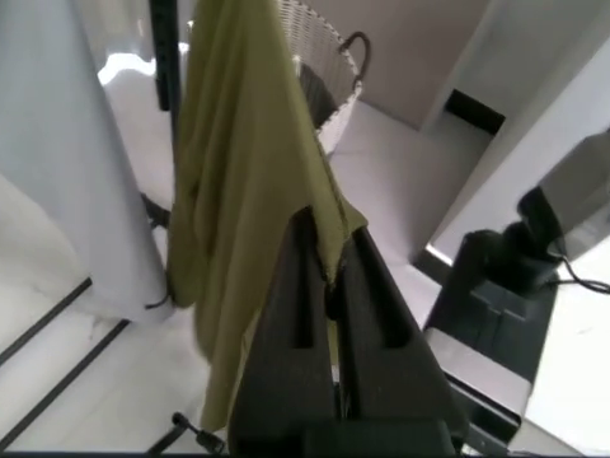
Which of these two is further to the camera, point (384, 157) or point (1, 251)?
point (384, 157)

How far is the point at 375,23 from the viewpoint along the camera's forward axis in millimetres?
1454

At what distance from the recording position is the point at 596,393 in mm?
1086

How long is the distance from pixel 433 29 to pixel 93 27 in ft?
3.555

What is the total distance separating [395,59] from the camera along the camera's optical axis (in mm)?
1492

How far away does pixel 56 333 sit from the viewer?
92.0 centimetres

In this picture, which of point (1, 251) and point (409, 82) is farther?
point (409, 82)

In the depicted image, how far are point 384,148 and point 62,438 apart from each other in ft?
4.145

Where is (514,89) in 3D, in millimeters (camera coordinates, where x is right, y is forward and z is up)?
(750, 1515, 501)

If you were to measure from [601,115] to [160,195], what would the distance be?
3.408 ft

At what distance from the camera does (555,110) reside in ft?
2.407

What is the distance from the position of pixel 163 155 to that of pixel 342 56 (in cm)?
63.1

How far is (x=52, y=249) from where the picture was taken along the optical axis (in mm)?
1031

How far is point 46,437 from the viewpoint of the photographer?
0.811m

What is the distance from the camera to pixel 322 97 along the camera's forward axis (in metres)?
1.170

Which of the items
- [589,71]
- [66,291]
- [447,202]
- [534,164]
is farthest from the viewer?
[447,202]

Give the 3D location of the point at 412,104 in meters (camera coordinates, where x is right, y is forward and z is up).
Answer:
(0.399, 1.561, 0.463)

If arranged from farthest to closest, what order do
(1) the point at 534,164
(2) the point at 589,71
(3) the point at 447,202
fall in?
(3) the point at 447,202
(1) the point at 534,164
(2) the point at 589,71

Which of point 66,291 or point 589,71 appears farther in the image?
point 66,291

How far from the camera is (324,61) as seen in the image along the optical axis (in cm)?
111.3

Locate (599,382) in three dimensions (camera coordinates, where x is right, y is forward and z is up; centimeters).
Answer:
(76.7, 110.6, -40.0)

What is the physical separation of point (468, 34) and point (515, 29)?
0.197m

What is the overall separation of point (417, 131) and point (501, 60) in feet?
1.185
